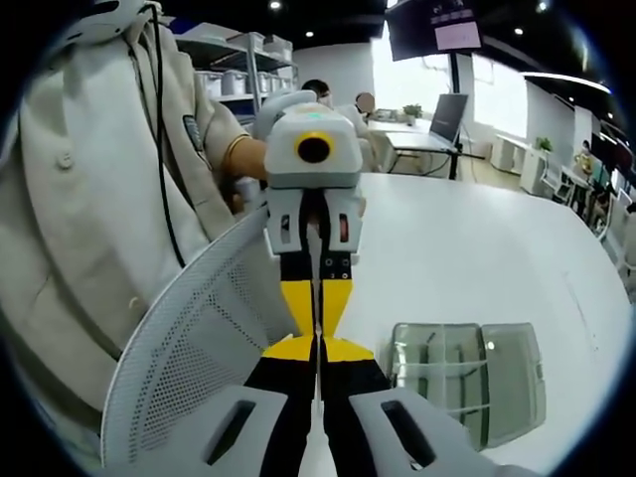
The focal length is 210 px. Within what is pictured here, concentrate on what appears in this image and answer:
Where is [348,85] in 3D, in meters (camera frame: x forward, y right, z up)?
(3.493, 0.625, 3.303)

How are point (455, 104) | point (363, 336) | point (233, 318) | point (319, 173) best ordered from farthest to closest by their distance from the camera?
1. point (455, 104)
2. point (363, 336)
3. point (233, 318)
4. point (319, 173)

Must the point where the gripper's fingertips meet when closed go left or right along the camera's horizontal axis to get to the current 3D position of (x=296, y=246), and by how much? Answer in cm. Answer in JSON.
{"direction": "left", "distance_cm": 2.0}

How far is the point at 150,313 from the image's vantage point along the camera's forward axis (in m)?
0.129

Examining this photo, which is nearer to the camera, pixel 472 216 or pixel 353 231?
pixel 353 231

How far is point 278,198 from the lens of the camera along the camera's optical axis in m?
0.170

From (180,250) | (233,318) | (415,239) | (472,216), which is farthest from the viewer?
(472,216)

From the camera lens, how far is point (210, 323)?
18.0cm

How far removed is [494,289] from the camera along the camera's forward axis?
269 millimetres

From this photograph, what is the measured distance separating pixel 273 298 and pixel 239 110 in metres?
2.204

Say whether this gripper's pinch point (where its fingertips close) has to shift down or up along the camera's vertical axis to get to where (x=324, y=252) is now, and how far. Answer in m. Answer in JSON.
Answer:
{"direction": "up", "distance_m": 0.054}

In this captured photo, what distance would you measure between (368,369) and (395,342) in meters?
0.152

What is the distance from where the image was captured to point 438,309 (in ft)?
0.878

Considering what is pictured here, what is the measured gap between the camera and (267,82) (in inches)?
71.03

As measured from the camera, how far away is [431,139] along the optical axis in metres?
0.776

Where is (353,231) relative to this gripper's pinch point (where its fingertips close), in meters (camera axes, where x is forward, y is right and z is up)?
(0.035, 0.023, 0.071)

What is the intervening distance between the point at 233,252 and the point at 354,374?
18.5 cm

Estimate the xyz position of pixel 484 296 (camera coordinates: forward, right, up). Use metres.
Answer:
(0.264, 0.278, -0.090)

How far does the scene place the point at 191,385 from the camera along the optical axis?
13.0 cm

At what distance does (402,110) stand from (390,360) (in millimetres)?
3399

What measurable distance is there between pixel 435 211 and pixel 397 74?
437.6cm

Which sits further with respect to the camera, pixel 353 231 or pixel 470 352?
pixel 470 352

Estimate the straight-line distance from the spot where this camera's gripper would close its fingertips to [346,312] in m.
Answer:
0.175

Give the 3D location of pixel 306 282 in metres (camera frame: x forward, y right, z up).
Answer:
(0.139, -0.008, -0.026)

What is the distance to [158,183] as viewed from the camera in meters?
0.165

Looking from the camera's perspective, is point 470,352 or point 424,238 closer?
point 470,352
